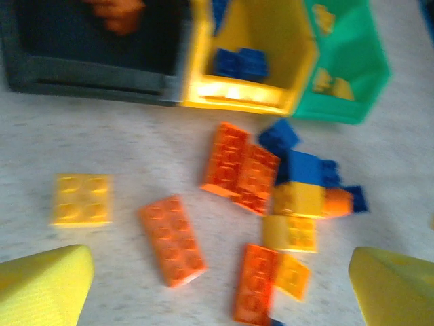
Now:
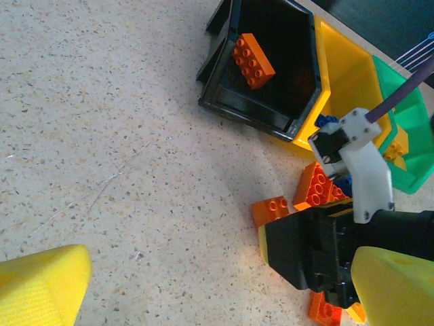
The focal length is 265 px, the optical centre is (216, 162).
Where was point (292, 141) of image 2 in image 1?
[179, 104]
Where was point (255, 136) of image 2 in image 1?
[130, 106]
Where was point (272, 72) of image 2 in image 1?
[135, 5]
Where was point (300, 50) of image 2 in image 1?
out of view
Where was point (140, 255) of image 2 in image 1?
out of view
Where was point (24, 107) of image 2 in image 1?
out of view
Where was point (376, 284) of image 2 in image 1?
on the gripper
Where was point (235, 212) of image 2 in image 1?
[112, 224]
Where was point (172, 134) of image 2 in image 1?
out of view
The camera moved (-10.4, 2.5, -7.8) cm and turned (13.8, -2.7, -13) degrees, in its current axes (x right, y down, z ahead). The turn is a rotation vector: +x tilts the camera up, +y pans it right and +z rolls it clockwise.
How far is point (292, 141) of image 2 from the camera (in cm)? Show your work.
Match in image 1: (179, 104)
Lens distortion: small
Without the rotation = (179, 104) rotated by (-13.8, 2.7, 13) degrees = (199, 163)
Parallax in x = 199 - 292 = -93 px
Pixels from centre = 199 - 216 = -17 px
Depth = (focal length * move right - pixels from centre * move ahead) / parallax = (265 * (-10.4) - (-17) * (-7.8)) / (-93) = (-2756 - 132.6) / (-93) = -2888.6 / (-93) = 31.1 cm
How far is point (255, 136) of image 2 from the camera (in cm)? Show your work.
Match in image 1: (130, 106)
Lens distortion: small
Without the rotation = (130, 106) rotated by (-13.8, 2.7, 13) degrees = (153, 155)
Parallax in x = 153 - 255 = -102 px
Pixels from centre = 153 - 216 = -63 px
Depth = (focal length * move right - pixels from centre * move ahead) / parallax = (265 * (-10.4) - (-63) * (-7.8)) / (-102) = (-2756 - 491.4) / (-102) = -3247.4 / (-102) = 31.8 cm
